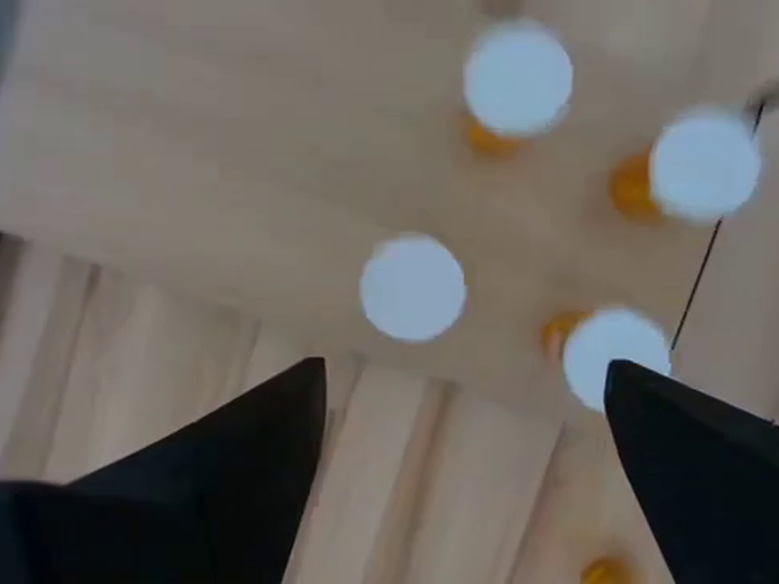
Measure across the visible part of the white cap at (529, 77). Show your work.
True size ≈ 4.5 cm
Edges: (464, 77), (572, 77)
Apparent size = 572 - 464 = 108 px
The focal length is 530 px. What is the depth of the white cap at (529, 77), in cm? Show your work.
Depth = focal length * true size / apparent size = 530 * 4.5 / 108 = 22.1 cm
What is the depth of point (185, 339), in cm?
34.2
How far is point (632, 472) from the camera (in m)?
0.097
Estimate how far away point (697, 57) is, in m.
0.326
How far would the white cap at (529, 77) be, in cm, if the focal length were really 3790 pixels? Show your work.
Depth = focal length * true size / apparent size = 3790 * 4.5 / 108 = 157.9 cm
